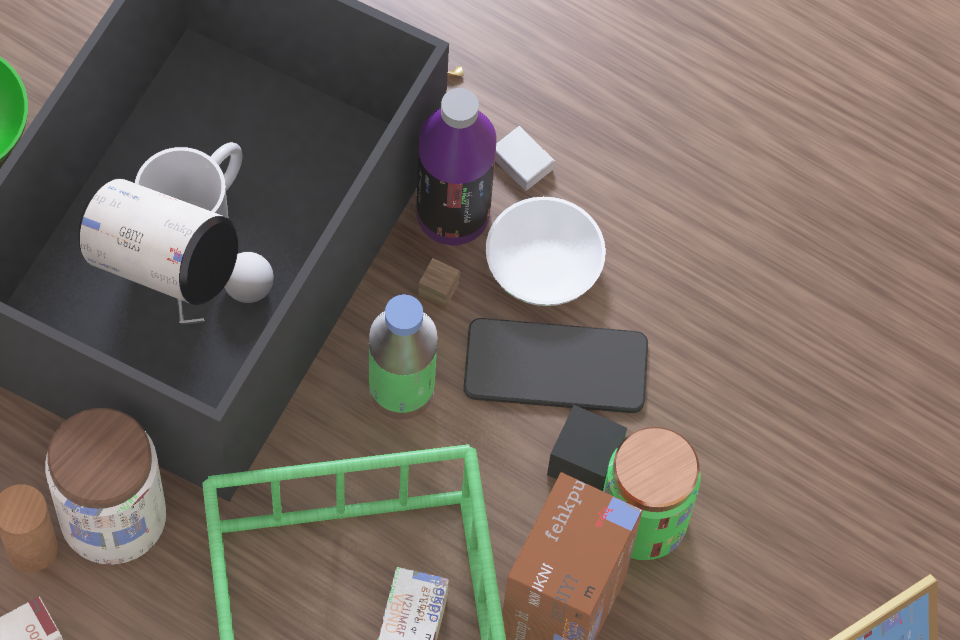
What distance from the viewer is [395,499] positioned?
226.1 cm

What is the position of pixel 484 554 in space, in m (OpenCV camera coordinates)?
(0.003, 0.181, 2.136)

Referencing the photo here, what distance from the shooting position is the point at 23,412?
2291 millimetres

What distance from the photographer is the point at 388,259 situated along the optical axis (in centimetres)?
236.3

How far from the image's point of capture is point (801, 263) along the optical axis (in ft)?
7.80

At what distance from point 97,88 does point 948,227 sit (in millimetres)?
739

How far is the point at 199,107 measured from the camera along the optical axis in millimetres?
2415

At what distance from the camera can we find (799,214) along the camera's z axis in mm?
2397

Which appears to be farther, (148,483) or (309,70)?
(309,70)

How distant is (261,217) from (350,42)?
0.17m

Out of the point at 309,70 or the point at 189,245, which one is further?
the point at 309,70

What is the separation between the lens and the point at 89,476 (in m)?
2.12

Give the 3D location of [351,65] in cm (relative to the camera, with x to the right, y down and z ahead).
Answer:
(-11.0, -21.7, 235.7)

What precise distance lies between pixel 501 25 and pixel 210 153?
28.7cm

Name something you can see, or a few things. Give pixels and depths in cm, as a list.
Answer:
- bottle (455, 170): 224.9 cm
- box (570, 565): 208.2 cm

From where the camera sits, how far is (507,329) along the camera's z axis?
2331 mm

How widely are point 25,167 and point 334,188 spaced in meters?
0.29
